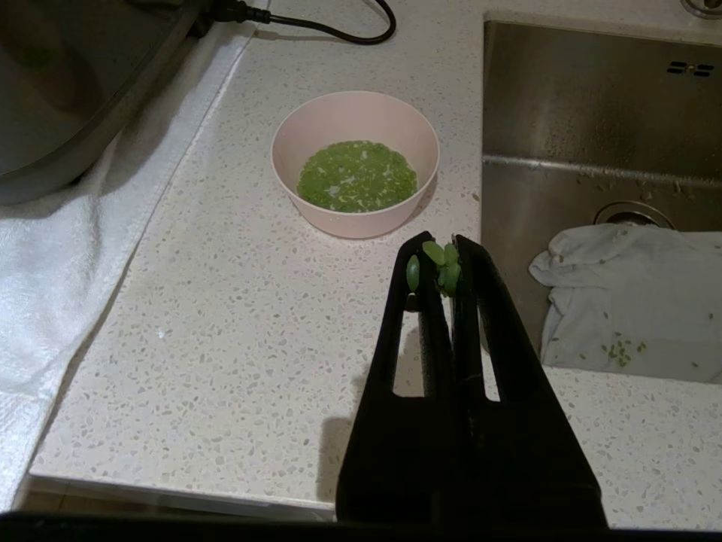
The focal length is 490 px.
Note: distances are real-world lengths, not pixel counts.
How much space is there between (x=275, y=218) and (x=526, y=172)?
42.7cm

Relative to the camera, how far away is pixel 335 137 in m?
0.401

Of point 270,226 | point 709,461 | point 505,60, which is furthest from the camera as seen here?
point 505,60

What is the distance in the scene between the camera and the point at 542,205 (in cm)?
64.4

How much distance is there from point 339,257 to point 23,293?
0.697 ft

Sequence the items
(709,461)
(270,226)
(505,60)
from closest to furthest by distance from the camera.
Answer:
(709,461) < (270,226) < (505,60)

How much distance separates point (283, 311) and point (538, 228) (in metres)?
0.419

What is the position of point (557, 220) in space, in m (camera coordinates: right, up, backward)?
(0.265, 0.069, -0.634)

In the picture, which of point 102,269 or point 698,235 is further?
point 698,235

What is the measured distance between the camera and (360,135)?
0.402m

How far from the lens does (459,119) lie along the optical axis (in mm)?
427

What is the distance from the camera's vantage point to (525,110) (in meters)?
0.605

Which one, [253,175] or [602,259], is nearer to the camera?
[253,175]

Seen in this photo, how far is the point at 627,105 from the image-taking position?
57.4 cm

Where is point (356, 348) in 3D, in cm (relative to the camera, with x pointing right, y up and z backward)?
(-0.3, -5.2, -32.6)

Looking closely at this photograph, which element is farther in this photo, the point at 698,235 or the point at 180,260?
the point at 698,235

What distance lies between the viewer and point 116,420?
307 millimetres

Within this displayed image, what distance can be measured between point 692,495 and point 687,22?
495 mm

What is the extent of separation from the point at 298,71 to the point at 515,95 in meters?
0.285

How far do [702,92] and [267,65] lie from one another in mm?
501

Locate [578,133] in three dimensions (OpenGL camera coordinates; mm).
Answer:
(288, 182, -618)

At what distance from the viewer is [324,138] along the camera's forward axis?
0.397m

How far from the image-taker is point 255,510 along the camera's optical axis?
11.28 inches
